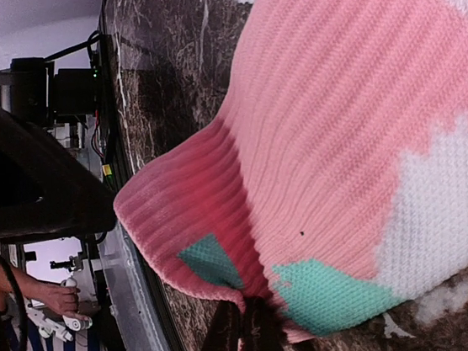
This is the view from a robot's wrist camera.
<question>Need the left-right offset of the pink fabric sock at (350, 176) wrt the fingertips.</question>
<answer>Right by 2.3 cm</answer>
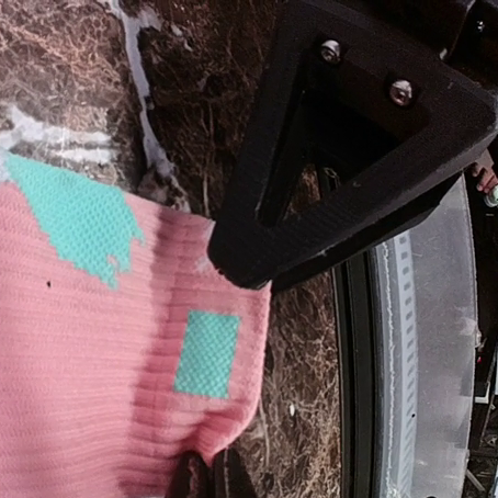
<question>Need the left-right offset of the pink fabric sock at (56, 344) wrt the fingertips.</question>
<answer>Left by 3.5 cm</answer>
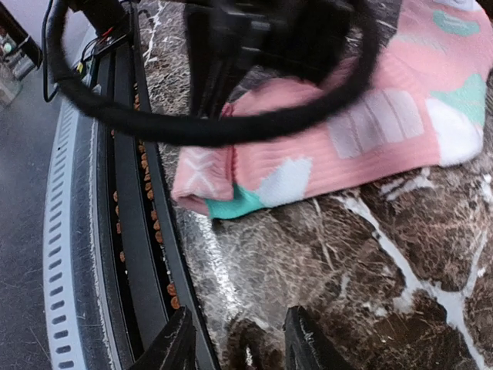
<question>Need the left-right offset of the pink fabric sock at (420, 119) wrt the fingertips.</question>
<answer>Right by 10.0 cm</answer>
